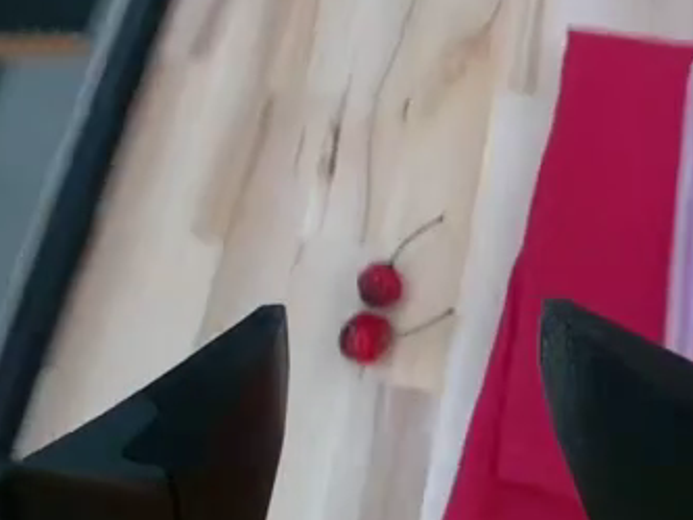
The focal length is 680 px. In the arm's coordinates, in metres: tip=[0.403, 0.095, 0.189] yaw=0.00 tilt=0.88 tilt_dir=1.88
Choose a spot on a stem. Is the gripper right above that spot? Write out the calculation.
Stem: at (439, 218)
Where the gripper would land: (539, 465)
Error right in the image ~ -0.033 m
Error up in the image ~ 0.115 m
Image right, in the arm's axes = (cos(yaw), sin(yaw)) = (cos(0.00), sin(0.00)) = (1.000, 0.000)
Image up, in the arm's axes = (-sin(yaw), cos(yaw)) = (0.000, 1.000)
Move = error right * image right + error up * image up = -0.033 * (1.000, 0.000) + 0.115 * (0.000, 1.000) = (-0.033, 0.115) m
Goal = tip + move = (0.403, 0.095) + (-0.033, 0.115) = (0.370, 0.210) m
Length of the move = sqrt((-0.033)**2 + 0.115**2) = 0.120 m
Lined up (within 0.02 m)? 0.120 >= 0.02, so no
